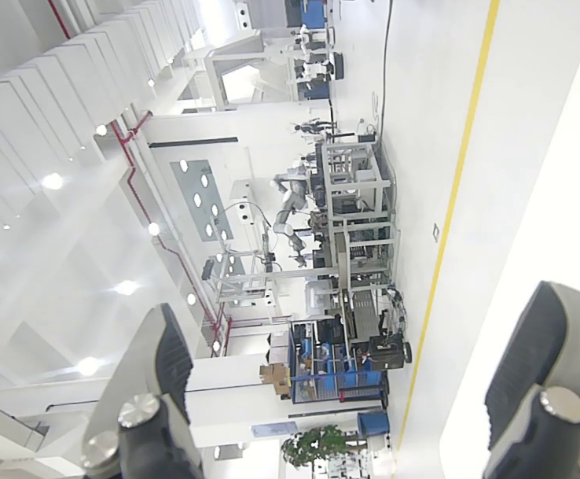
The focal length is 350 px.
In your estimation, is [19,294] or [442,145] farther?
[19,294]

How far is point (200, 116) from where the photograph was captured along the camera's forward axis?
21.544 ft

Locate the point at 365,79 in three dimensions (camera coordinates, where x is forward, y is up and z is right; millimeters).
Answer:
(4910, 2129, 1061)

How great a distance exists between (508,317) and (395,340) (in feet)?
12.983

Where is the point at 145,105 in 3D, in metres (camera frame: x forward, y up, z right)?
(6.506, 2.124, -2.284)

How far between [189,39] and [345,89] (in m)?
2.650

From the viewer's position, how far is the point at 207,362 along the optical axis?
20.995 feet

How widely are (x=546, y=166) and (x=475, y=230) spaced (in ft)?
6.378

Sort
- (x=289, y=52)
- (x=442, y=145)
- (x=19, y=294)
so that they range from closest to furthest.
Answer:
(x=442, y=145) < (x=19, y=294) < (x=289, y=52)

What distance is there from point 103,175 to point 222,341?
349.8 centimetres

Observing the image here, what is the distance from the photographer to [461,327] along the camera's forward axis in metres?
2.294

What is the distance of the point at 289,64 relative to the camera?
6259 millimetres

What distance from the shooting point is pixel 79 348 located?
5.034m

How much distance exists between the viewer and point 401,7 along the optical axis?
3.272m

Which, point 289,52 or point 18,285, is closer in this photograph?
point 18,285

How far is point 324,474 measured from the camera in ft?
19.479

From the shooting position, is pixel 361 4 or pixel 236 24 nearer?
pixel 361 4

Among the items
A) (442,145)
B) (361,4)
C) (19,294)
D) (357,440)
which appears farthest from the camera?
(357,440)

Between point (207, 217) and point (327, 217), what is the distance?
3.321m

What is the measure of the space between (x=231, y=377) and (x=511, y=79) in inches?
233.18

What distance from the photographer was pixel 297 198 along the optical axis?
446.2 cm

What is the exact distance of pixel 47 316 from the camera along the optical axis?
463.6cm

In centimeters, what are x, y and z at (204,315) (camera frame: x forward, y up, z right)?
(709.6, -156.0, -162.0)
